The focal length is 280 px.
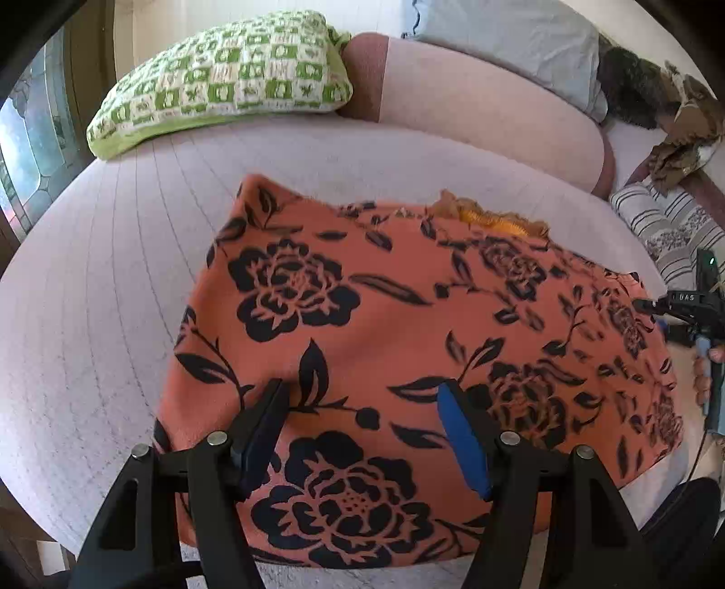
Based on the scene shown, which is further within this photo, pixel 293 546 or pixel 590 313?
pixel 590 313

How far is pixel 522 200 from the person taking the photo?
1.082 feet

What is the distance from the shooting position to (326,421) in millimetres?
119

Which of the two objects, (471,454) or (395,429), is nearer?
(471,454)

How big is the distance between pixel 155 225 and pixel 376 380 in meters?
0.246

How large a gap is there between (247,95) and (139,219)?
0.264 metres

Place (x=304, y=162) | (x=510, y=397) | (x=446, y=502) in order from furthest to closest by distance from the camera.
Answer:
(x=304, y=162), (x=510, y=397), (x=446, y=502)

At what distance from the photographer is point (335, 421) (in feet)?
0.393

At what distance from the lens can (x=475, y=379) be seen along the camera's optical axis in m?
0.141

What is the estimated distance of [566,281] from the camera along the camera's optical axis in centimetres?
21.4

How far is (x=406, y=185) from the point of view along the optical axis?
28.8cm

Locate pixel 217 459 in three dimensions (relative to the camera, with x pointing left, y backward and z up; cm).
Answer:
(4.1, -6.4, -4.2)

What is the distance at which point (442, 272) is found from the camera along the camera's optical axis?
0.186 meters

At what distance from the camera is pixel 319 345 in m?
0.138

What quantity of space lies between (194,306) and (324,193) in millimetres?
177

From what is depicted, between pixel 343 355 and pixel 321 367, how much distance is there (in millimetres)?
13

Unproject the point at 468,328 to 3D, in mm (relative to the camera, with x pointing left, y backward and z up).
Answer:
(-66, -162, -11)
